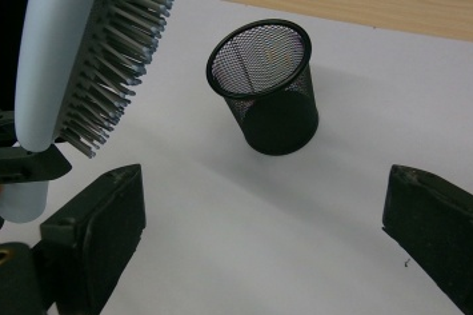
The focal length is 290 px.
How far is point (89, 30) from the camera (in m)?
0.118
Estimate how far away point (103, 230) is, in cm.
6.6
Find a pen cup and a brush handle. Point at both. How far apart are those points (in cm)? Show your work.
Pen cup: pixel (259, 74), depth ≈ 29.0 cm
Brush handle: pixel (56, 16), depth ≈ 10.7 cm
Offset across the image ≈ 9.5 cm
Depth offset = 29.0 − 10.7 = 18.3 cm
Total distance = √(offset across the image² + depth offset²) = √(9.5² + 18.3²) = 20.6 cm
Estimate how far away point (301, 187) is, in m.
0.277
